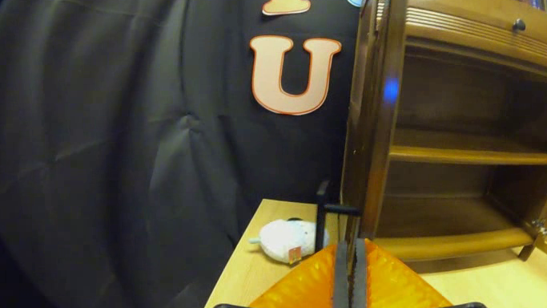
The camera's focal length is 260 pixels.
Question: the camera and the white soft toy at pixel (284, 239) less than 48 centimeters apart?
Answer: no

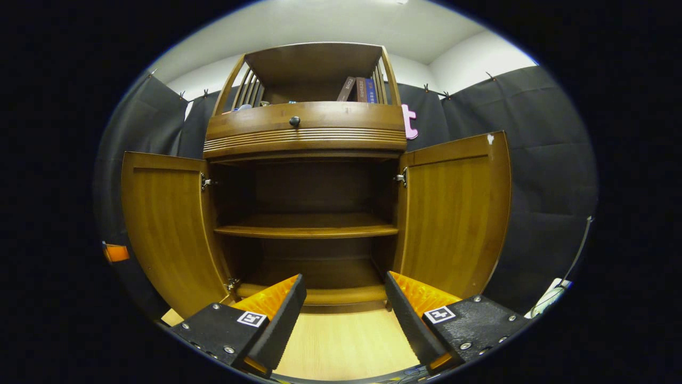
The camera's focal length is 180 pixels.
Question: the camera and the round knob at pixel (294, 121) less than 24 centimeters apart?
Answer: no

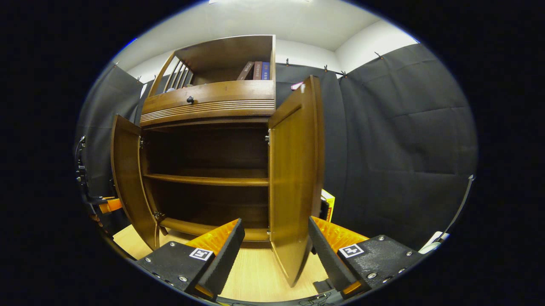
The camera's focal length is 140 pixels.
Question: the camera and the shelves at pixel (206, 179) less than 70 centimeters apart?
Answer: yes

